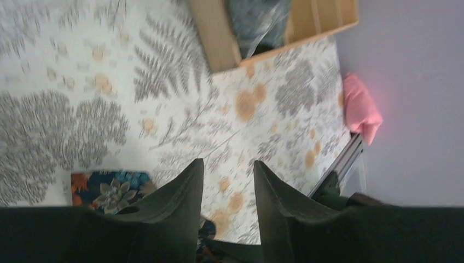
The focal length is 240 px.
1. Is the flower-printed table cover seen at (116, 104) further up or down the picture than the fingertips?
Up.
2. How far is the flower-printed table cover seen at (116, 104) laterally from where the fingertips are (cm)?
Left: 11.0 centimetres.
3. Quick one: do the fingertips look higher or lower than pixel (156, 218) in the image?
Higher.
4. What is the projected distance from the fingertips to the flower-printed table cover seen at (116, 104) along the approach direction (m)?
Approximately 0.085 metres.
